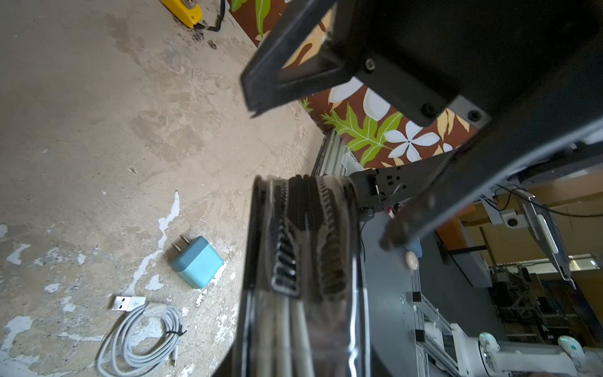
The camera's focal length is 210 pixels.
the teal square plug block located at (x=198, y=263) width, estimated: 4.8 cm.
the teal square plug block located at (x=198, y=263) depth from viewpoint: 25.1 cm.
